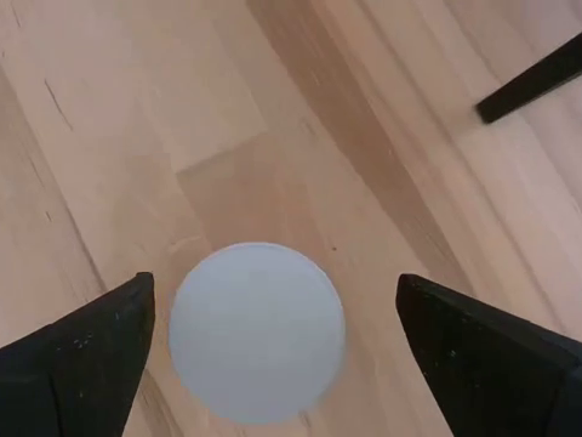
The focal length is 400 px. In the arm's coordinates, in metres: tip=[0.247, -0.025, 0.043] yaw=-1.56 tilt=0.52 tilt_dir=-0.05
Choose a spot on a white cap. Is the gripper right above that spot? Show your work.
White cap: pixel (257, 330)
Going straight down, the gripper lands at: (284, 287)
Error right in the picture ~ -0.007 m
Error up in the picture ~ -0.011 m
Picture right, in the arm's axes = (cos(yaw), sin(yaw)) = (cos(-1.56), sin(-1.56)) = (0.011, -1.000)
Picture up, in the arm's axes = (-sin(yaw), cos(yaw)) = (1.000, 0.011)
Move = error right * picture right + error up * picture up = -0.007 * (0.011, -1.000) + (-0.011) * (1.000, 0.011) = (-0.011, 0.007) m
Target = tip + move = (0.247, -0.025) + (-0.011, 0.007) = (0.236, -0.018) m
Distance to move = sqrt((-0.011)**2 + 0.007**2) = 0.013 m
Lined up (within 0.02 m)? 0.013 < 0.02, so yes
